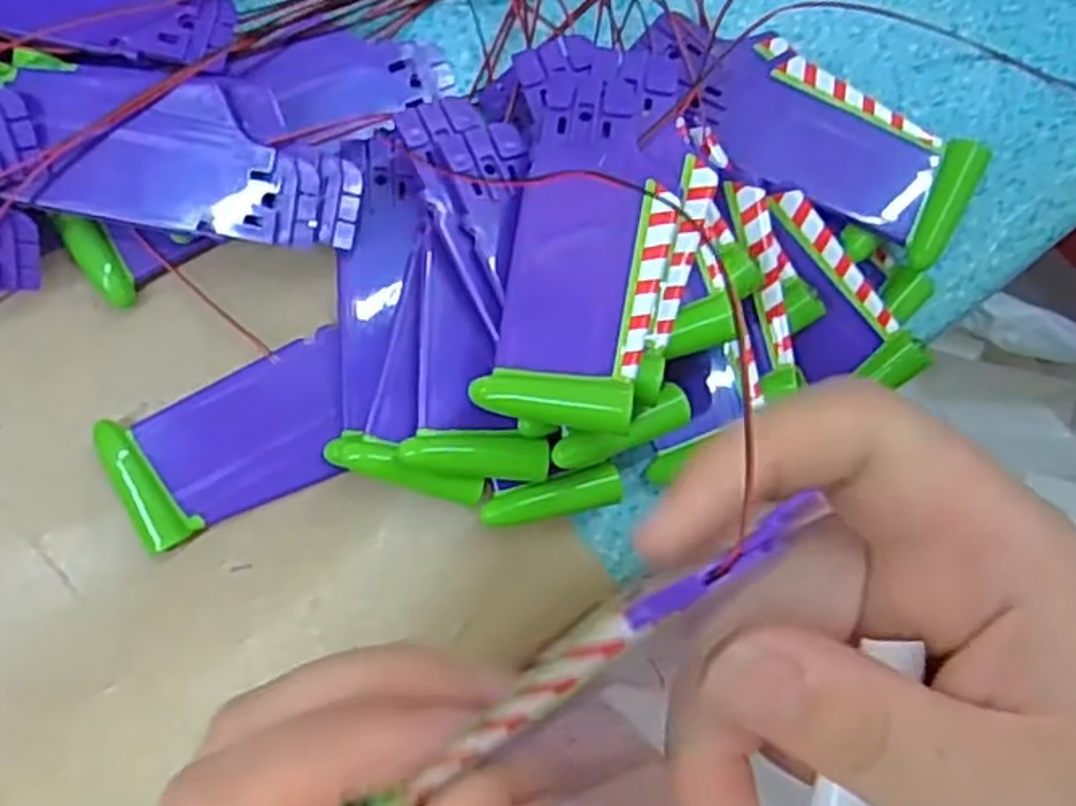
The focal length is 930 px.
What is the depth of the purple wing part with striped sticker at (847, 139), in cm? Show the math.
Endpoints: (706, 84), (961, 218)
Physical span ≈ 8.1 cm
Apparent span = √((961 - 706)² + (218 - 84)²) = 288 px
Depth = focal length · physical span / apparent span = 930 · 8.1 / 288 = 26.2 cm
